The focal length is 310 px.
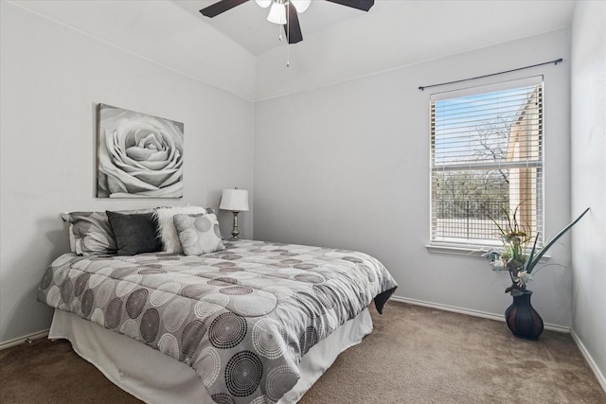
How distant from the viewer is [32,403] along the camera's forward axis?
63.6 inches

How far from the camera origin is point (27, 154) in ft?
7.68

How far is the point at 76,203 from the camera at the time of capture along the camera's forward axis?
8.57 feet

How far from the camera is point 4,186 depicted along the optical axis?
7.31ft

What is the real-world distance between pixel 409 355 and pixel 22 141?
325 centimetres

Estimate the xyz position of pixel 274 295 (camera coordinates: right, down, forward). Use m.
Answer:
(-0.15, 0.48, 1.55)

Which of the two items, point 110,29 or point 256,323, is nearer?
point 256,323

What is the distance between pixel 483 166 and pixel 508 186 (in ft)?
0.93

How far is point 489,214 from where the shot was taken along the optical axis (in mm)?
2936

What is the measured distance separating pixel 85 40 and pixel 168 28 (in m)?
0.71

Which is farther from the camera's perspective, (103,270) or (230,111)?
(230,111)

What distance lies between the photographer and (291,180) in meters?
4.11

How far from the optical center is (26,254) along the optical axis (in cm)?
235

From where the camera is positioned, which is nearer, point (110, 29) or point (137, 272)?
point (137, 272)

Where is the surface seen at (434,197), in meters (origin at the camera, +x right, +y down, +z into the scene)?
(1.38, -0.05, 3.22)

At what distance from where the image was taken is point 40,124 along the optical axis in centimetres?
240

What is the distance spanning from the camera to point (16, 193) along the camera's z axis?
229cm

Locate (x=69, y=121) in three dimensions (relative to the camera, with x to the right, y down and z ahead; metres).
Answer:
(-1.95, -0.67, 2.56)

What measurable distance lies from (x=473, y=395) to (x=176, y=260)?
2.12m

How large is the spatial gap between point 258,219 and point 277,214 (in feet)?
1.20

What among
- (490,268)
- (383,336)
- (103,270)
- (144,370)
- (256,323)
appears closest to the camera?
(256,323)

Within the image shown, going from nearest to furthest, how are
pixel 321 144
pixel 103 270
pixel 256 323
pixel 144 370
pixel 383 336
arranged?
pixel 256 323, pixel 144 370, pixel 103 270, pixel 383 336, pixel 321 144

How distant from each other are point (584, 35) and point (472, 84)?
0.89m
